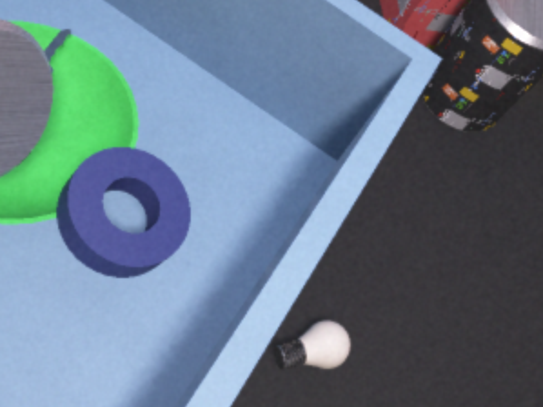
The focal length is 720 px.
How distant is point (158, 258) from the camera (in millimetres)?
386

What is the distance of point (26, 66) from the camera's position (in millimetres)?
324

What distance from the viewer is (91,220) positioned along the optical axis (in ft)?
1.226

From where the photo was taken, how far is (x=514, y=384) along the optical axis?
1.511ft

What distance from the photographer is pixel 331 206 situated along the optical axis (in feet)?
1.100

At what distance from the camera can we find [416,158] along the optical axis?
1.706 feet

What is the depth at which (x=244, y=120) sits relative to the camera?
0.487 meters

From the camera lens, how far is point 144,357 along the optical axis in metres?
0.399

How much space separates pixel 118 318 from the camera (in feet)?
1.325
